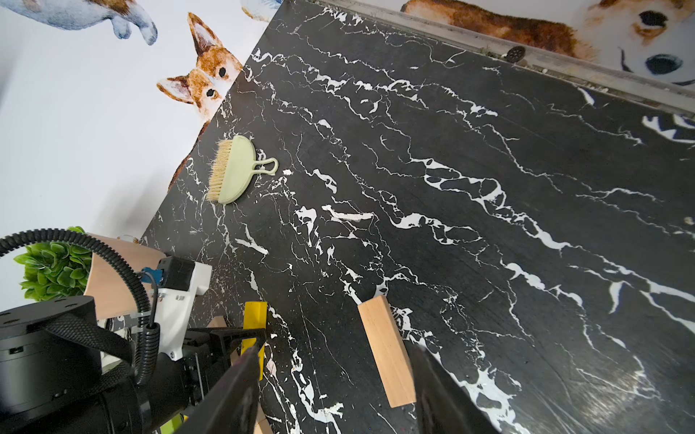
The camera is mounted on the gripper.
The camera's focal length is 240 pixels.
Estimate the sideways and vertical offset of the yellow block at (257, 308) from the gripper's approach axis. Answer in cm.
left by 10.4 cm, down by 14.5 cm
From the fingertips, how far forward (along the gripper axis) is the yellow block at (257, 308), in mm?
168 mm
